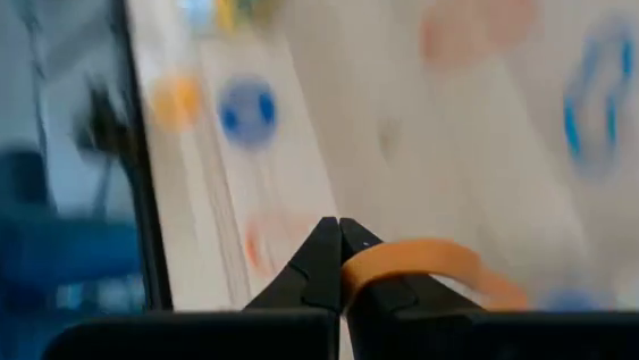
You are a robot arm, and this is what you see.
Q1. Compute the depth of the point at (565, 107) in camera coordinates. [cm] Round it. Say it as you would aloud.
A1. Twenty-three centimetres

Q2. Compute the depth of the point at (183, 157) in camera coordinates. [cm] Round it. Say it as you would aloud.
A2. Thirty-six centimetres

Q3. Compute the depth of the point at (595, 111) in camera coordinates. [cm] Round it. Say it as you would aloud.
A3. Twenty-two centimetres

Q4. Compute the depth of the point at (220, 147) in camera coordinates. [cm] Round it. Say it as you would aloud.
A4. Thirty-four centimetres

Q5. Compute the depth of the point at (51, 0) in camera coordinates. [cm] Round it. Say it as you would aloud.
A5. Two hundred sixteen centimetres

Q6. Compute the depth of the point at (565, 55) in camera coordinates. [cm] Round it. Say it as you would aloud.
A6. Twenty-three centimetres

